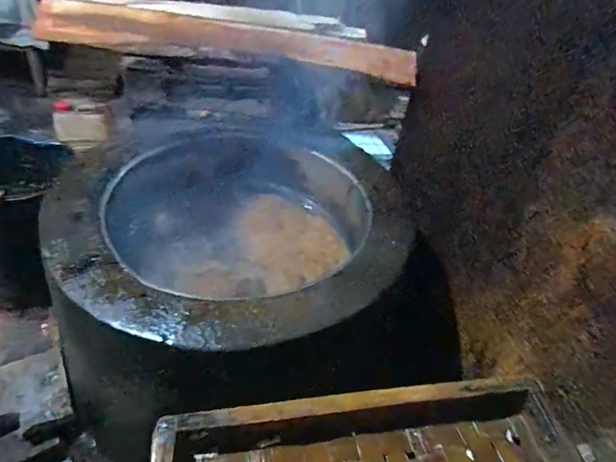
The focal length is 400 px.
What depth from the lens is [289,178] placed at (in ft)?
4.87

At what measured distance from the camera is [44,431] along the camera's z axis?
1.15 meters

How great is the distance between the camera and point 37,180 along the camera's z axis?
1307 millimetres

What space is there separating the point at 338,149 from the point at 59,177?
3.293 feet

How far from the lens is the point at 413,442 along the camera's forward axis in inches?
24.30

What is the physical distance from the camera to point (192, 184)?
1.46 m

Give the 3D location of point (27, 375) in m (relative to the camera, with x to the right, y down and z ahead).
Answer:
(-0.835, 0.429, 1.182)

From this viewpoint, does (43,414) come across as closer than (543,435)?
No

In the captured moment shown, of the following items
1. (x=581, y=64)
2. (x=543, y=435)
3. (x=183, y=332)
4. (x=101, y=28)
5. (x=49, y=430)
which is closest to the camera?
(x=543, y=435)

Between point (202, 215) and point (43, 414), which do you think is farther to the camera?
point (202, 215)

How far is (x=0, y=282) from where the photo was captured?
62.62 inches

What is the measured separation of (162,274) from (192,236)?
167mm

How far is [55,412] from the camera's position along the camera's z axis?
117.0cm

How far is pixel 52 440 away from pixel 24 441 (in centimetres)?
7.0

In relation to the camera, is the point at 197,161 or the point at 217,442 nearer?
the point at 217,442

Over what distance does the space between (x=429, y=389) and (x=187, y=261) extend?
983 mm

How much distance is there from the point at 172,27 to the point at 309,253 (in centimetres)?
98.3

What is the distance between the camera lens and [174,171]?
1.43 metres

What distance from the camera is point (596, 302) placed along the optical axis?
844 millimetres

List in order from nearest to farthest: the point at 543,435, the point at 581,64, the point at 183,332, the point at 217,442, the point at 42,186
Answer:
the point at 217,442 → the point at 543,435 → the point at 183,332 → the point at 581,64 → the point at 42,186

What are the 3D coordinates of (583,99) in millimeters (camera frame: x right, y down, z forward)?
(637, -305, 921)

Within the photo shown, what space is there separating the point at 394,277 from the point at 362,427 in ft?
1.25

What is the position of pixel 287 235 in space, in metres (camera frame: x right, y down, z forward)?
(-0.074, 0.016, 1.441)
